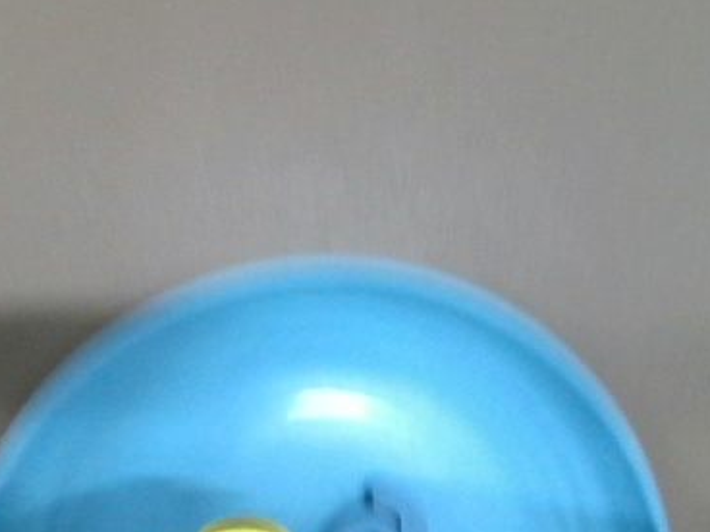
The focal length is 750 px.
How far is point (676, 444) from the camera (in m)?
0.235
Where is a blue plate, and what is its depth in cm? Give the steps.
Pixel: (354, 399)
Edge pixels: (2, 443), (662, 513)
Apparent size = sqrt((662 - 2)^2 + (513 - 443)^2) = 664 px
Real size ≈ 17.9 cm
Distance from the camera = focal length * real size / apparent size = 750 * 17.9 / 664 = 20.2 cm
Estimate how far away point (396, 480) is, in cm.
21.9
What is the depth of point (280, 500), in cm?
21.7
